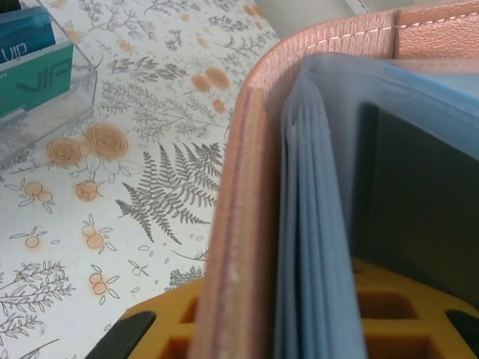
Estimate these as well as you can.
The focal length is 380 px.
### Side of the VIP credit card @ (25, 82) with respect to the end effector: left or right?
left

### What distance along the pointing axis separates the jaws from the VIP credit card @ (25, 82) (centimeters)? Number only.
20.4

